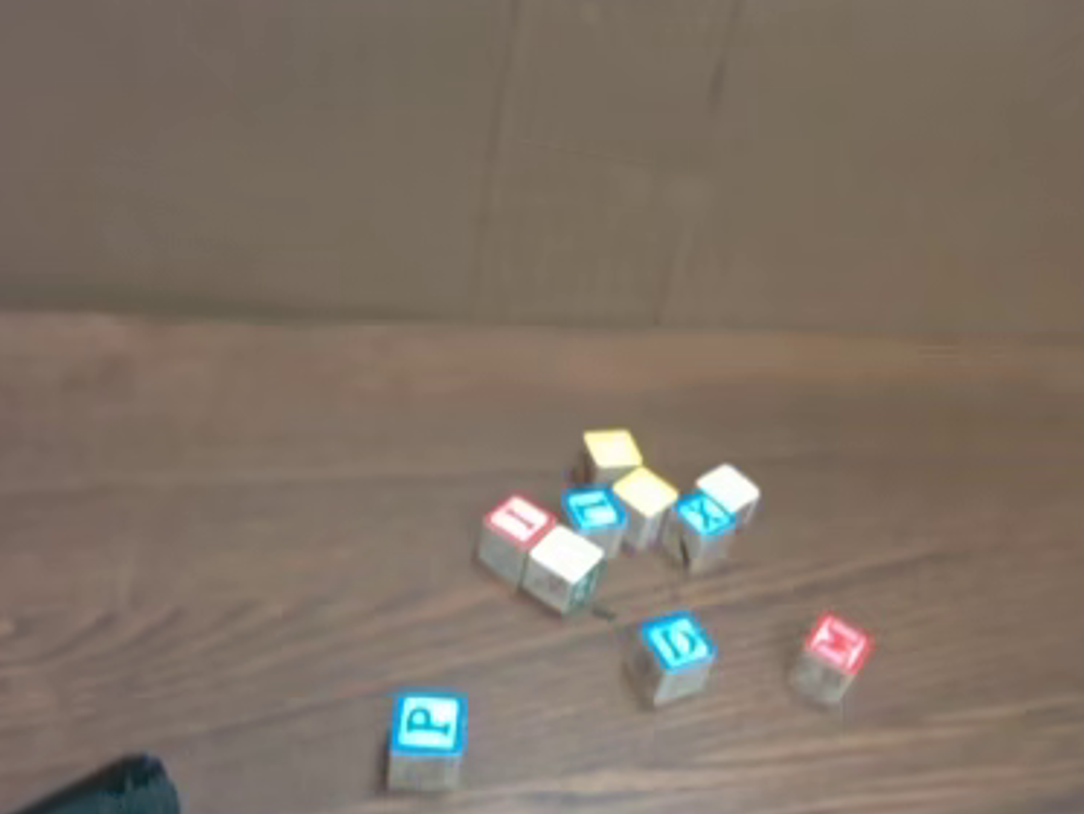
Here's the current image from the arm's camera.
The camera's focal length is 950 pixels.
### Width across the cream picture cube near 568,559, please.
0.036 m

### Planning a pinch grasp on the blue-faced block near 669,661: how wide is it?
0.044 m

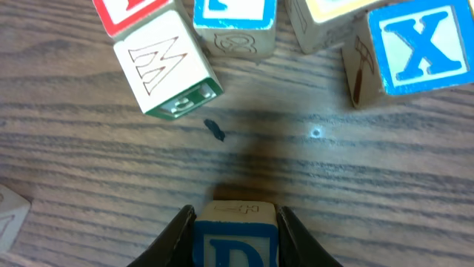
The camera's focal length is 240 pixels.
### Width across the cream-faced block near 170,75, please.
0.029 m

